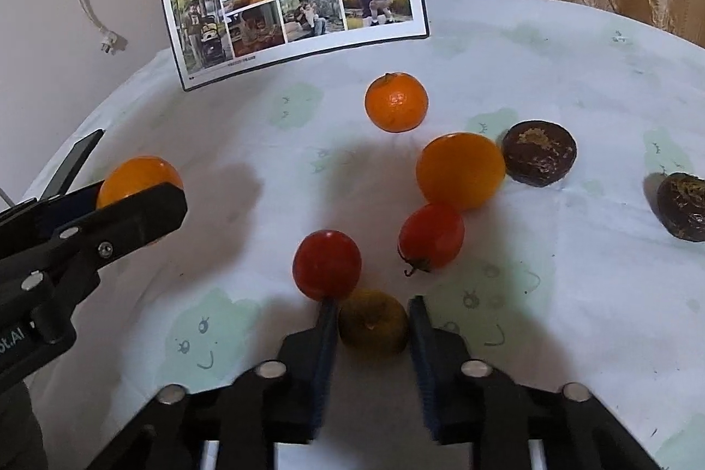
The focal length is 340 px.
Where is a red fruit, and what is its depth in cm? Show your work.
Pixel: (326, 265)
Endpoints: (292, 265), (361, 265)
Size in the image = 361 - 292 = 69 px
True size ≈ 2.7 cm
Distance = focal length * true size / size in the image = 340 * 2.7 / 69 = 13.3 cm
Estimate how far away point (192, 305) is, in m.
0.151
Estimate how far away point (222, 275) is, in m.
0.160
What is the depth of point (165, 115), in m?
0.318
